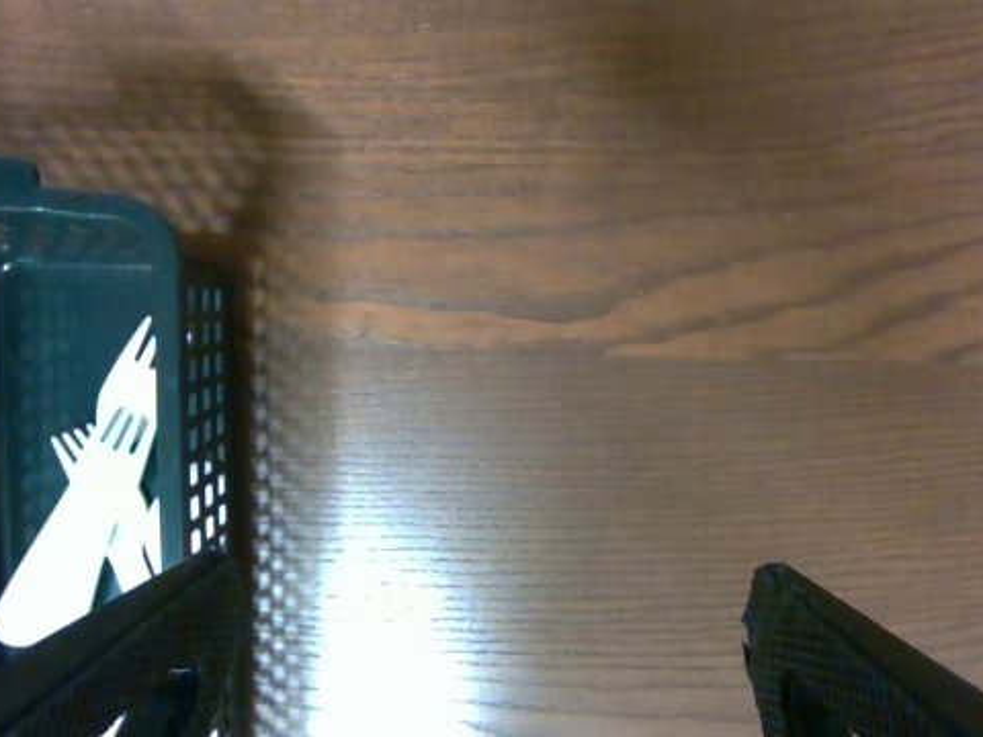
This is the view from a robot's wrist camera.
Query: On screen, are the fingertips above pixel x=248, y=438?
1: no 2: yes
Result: 1
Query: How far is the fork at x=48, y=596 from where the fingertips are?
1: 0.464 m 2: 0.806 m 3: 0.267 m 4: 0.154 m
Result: 3
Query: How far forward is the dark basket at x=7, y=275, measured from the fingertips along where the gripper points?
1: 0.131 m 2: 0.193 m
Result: 2
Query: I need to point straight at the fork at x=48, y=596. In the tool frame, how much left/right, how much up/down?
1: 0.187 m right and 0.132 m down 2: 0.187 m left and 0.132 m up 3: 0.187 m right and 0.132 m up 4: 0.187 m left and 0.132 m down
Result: 4
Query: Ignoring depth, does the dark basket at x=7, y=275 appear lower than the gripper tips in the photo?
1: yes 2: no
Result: 2
